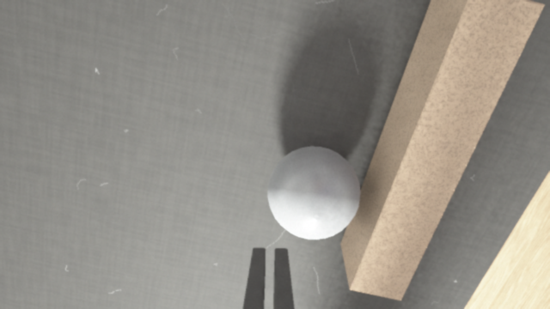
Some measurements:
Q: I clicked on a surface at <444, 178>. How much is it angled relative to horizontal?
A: around 0 deg
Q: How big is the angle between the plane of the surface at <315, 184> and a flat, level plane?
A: around 36 deg
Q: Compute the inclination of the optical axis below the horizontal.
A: around 67 deg
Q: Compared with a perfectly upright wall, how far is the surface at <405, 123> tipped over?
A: around 0 deg
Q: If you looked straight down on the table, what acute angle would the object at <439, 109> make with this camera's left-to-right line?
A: around 77 deg
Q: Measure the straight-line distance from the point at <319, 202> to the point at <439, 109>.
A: around 0.078 metres
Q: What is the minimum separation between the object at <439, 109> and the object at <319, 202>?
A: around 0.009 metres
